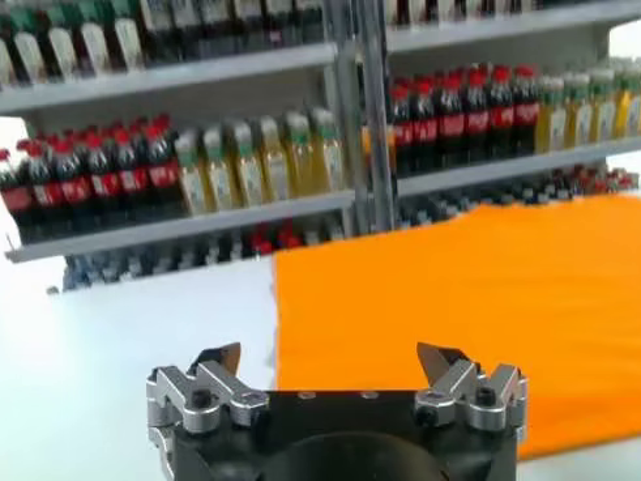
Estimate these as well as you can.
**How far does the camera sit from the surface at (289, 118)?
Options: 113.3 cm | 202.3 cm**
113.3 cm

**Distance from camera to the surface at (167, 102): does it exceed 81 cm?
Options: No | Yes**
Yes

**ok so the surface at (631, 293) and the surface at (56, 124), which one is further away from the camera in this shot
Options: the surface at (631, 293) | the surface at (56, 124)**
the surface at (56, 124)

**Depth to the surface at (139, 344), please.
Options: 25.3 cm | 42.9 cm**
42.9 cm

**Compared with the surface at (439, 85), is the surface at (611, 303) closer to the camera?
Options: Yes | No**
Yes

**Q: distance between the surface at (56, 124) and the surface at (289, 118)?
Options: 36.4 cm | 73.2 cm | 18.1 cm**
73.2 cm

